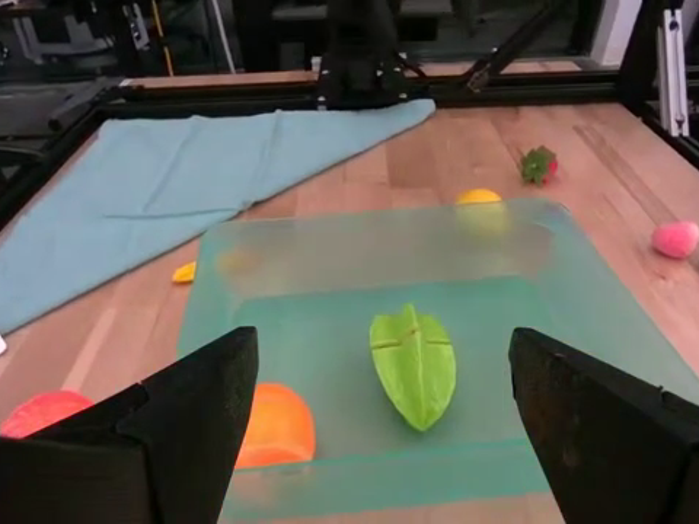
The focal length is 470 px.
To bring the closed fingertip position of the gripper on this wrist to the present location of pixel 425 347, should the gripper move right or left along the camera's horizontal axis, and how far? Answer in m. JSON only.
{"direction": "right", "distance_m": 0.036}

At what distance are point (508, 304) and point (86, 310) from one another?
0.324 metres

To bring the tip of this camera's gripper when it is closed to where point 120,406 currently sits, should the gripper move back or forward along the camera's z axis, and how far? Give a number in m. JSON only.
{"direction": "back", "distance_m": 0.043}

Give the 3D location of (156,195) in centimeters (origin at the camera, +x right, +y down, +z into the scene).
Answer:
(-19.9, -6.8, 48.4)

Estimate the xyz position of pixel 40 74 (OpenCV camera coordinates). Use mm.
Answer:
(-2094, -1265, 3143)

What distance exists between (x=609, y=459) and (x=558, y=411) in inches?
0.55

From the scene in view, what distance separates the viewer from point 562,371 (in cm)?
8.4

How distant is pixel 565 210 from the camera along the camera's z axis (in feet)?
1.081

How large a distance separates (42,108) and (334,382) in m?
3.386

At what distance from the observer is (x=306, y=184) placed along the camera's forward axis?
499 millimetres

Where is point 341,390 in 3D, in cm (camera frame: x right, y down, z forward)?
(-0.5, 8.1, 29.7)

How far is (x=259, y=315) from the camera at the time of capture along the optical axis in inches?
13.86

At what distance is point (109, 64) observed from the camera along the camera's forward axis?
2.704 m

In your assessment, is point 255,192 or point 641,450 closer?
point 641,450

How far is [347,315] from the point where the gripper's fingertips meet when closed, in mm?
241

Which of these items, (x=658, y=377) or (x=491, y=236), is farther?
(x=491, y=236)

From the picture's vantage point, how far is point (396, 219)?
0.341 metres

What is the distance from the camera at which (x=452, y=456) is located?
0.649ft

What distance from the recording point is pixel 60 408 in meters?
0.253

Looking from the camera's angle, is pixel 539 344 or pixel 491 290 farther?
pixel 491 290

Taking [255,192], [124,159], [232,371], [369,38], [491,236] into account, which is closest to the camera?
[232,371]

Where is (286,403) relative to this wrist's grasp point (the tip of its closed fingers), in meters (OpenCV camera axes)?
(-0.041, 0.053, 0.132)

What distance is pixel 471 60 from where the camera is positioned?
708 millimetres

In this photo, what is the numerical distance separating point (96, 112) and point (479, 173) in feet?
1.686

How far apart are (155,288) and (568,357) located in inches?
13.92

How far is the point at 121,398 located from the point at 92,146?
603 millimetres

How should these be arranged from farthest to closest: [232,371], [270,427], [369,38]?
[369,38]
[270,427]
[232,371]
